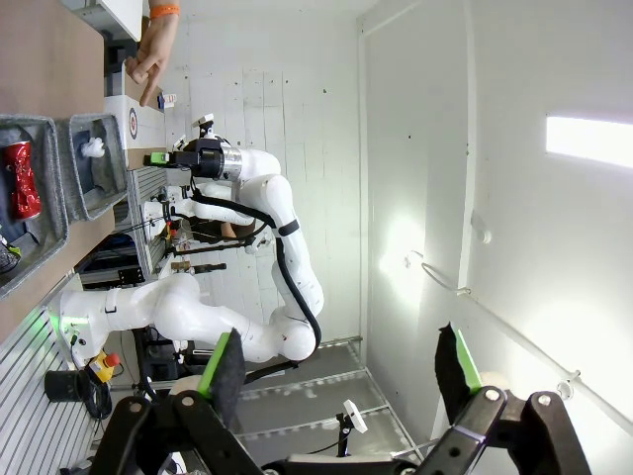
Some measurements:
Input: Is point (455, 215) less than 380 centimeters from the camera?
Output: yes
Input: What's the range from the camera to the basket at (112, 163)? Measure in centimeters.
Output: about 80.6 centimeters
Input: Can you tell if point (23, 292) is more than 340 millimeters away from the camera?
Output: yes
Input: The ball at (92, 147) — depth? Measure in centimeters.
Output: about 71.6 centimeters
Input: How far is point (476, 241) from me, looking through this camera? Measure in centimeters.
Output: about 236.4 centimeters
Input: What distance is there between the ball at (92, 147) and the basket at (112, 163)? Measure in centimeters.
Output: about 9.3 centimeters
